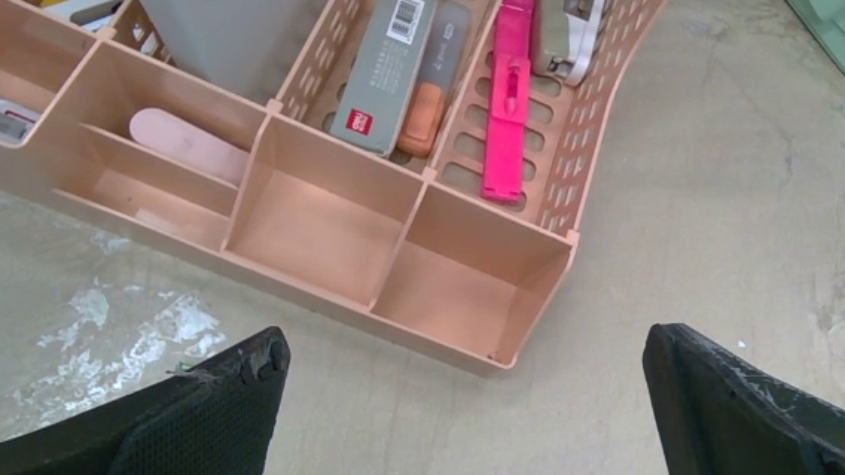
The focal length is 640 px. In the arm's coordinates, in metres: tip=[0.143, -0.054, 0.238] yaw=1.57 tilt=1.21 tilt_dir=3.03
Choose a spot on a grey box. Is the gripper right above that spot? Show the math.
Grey box: at (369, 113)
Where the gripper would land: (370, 418)
Gap right in the image ≈ -0.020 m
Gap up in the image ≈ 0.153 m
Image right, in the arm's axes = (cos(yaw), sin(yaw)) = (cos(1.57), sin(1.57)) = (0.001, 1.000)
Image up, in the arm's axes = (-sin(yaw), cos(yaw)) = (-1.000, 0.001)
Move = gap right * image right + gap up * image up = -0.020 * (0.001, 1.000) + 0.153 * (-1.000, 0.001) = (-0.153, -0.020) m
Goal = tip + move = (0.143, -0.054) + (-0.153, -0.020) = (-0.010, -0.074) m
Distance to move = sqrt((-0.153)^2 + (-0.020)^2) = 0.154 m
Lined up (within 0.02 m)? 0.154 >= 0.02, so no
